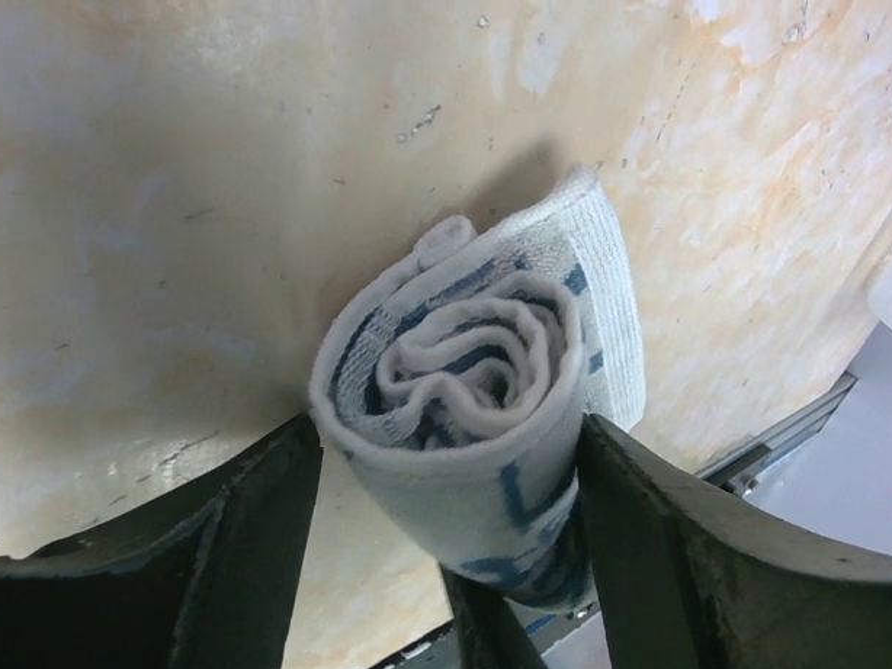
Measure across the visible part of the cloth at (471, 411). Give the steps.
True size ≈ 8.5 cm
Edge pixels: (434, 557), (524, 211)
Apparent size = √((524 - 434)² + (557 - 211)²) = 358 px
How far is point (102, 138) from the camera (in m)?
0.088
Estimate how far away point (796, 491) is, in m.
0.739
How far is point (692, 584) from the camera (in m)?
0.079
